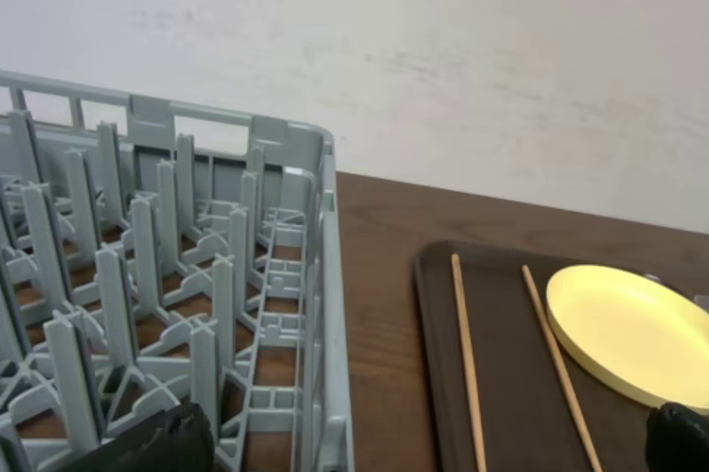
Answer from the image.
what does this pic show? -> A wooden table with a grey pegged dish rack beside a dark tray that holds a yellow plate and two wooden sticks.
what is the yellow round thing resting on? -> It's on the dark tray.
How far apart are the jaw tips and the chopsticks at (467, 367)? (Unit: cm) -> 25.8
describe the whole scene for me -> A grey plastic dish rack with upright pegs sits on the left of a dark brown wooden table. To its right is a dark tray holding two thin wooden sticks and a round yellow plate. A whitish wall is behind the table, and black gripper parts show at the bottom corners.
